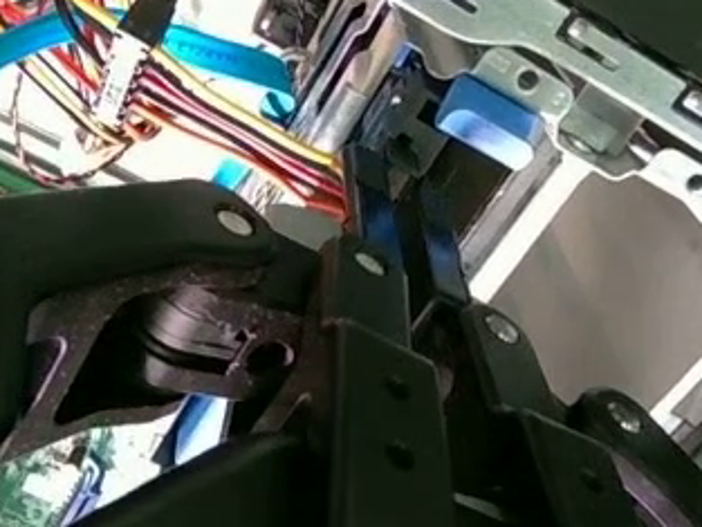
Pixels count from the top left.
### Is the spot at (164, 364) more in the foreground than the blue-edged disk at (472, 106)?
yes

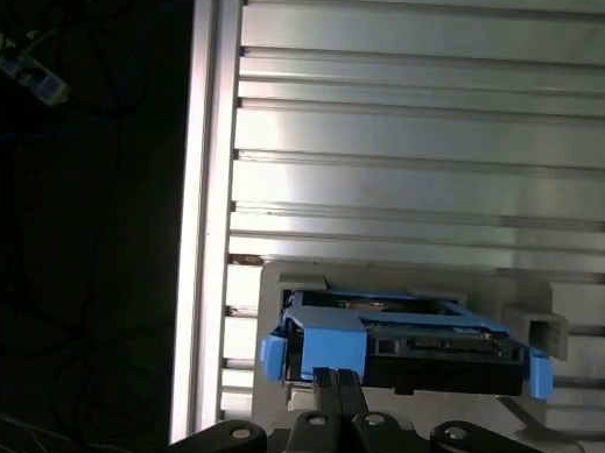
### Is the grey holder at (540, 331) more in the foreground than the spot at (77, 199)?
yes

